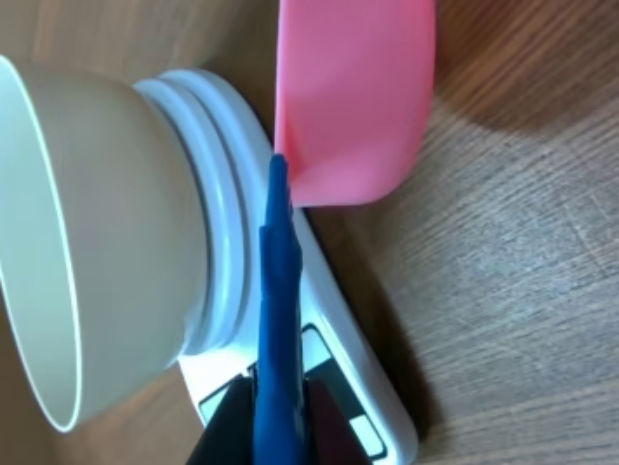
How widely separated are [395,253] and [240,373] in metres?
0.11

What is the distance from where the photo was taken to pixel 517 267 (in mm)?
172

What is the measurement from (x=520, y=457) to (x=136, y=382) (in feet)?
0.47

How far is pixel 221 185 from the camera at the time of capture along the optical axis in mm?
232

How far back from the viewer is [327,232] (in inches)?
9.40

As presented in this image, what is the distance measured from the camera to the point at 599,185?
14.8 cm

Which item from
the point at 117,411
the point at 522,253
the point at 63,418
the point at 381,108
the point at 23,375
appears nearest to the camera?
the point at 381,108

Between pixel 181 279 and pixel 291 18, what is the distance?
13.1 cm

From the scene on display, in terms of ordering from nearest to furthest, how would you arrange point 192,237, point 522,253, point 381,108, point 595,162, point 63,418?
point 381,108 → point 595,162 → point 522,253 → point 192,237 → point 63,418

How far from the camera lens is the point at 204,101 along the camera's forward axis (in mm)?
252

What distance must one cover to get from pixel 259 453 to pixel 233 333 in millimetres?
199

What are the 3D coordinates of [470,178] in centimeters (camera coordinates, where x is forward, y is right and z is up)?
(17.8, 5.0, 1.7)

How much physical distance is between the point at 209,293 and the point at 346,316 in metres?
0.06

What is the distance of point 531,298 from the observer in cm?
17.0

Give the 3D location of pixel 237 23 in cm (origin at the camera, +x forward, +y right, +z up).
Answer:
(26.2, -3.5, 10.0)

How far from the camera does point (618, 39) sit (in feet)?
0.45

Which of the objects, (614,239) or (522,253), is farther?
(522,253)

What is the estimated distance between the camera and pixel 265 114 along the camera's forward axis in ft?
0.84

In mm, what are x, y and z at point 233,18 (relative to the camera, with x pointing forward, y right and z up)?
(264, -37, 103)

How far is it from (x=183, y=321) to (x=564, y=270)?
5.65 inches

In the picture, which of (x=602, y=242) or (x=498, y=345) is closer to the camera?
(x=602, y=242)

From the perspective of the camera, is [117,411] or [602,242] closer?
[602,242]

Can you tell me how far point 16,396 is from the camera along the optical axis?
894mm
